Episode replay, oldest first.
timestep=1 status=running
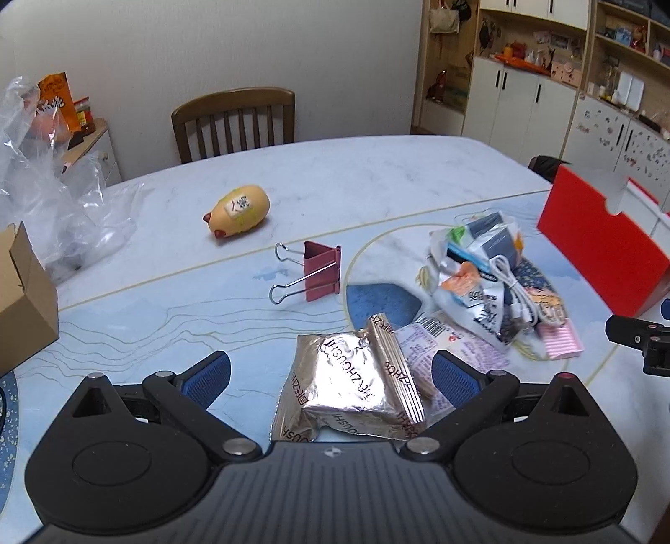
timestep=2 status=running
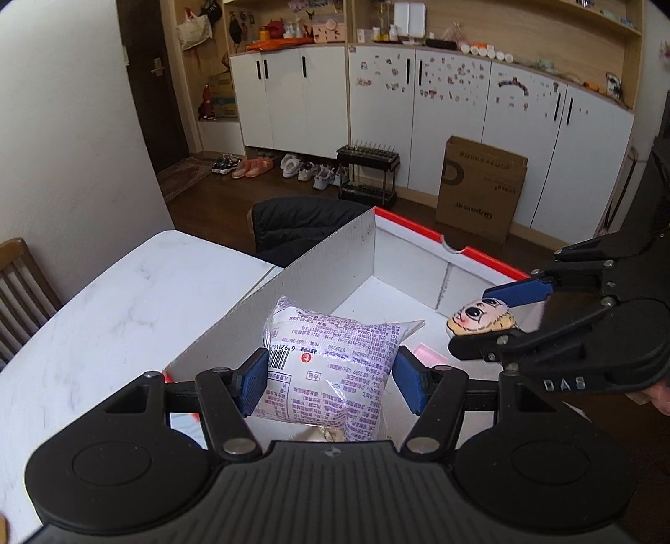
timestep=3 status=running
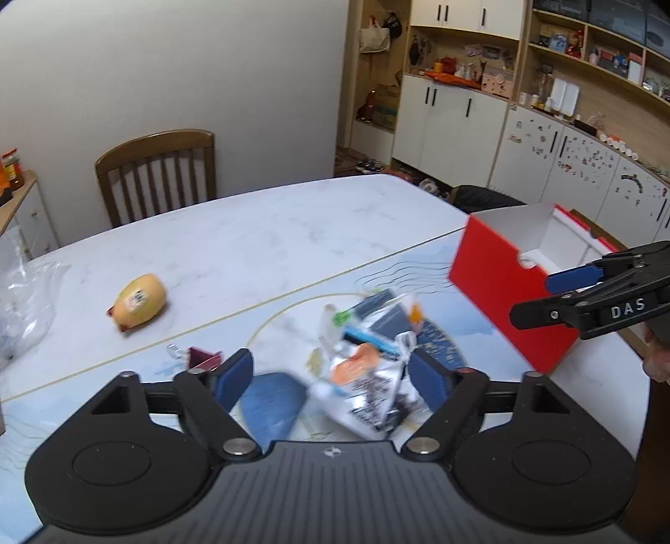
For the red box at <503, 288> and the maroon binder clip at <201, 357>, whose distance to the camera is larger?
the red box
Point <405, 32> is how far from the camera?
roughly 2.252m
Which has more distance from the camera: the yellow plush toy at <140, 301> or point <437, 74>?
point <437, 74>
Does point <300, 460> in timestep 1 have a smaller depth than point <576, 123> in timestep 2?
yep
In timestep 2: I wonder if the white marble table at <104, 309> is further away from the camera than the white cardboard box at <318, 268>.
yep
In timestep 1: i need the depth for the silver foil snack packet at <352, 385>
roughly 0.184m
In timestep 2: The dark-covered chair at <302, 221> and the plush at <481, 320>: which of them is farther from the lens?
the dark-covered chair
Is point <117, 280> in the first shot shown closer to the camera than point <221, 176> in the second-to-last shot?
yep
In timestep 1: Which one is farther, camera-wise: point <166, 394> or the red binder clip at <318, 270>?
the red binder clip at <318, 270>
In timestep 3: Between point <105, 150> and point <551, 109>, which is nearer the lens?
point <105, 150>
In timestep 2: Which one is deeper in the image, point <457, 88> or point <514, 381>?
point <457, 88>
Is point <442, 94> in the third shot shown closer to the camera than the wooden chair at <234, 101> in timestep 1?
nope
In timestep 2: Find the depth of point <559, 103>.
roughly 1.056m
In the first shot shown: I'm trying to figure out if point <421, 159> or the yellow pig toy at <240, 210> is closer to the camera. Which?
the yellow pig toy at <240, 210>
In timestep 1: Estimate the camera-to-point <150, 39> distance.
roughly 0.685m
